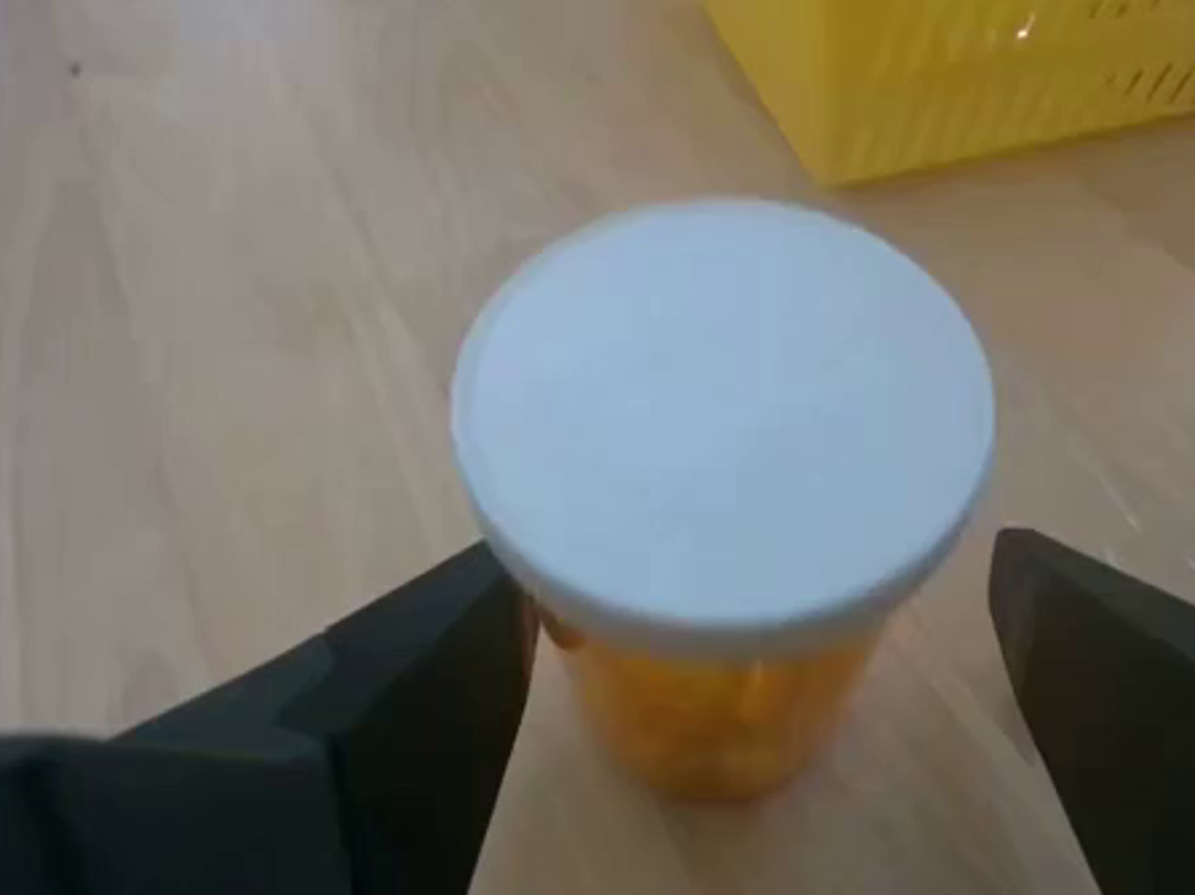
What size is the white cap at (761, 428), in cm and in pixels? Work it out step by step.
Real size ≈ 4.3 cm
Edge pixels: (455, 428), (993, 428)
Size in pixels = 993 - 455 = 538 px
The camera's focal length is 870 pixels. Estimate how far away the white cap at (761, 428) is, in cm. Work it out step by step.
Distance = focal length * real size / size in pixels = 870 * 4.3 / 538 = 7.0 cm
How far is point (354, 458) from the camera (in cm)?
14.9
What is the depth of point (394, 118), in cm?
20.5
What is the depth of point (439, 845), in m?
0.075
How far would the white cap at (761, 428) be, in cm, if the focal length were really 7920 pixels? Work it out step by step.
Distance = focal length * real size / size in pixels = 7920 * 4.3 / 538 = 63.3 cm
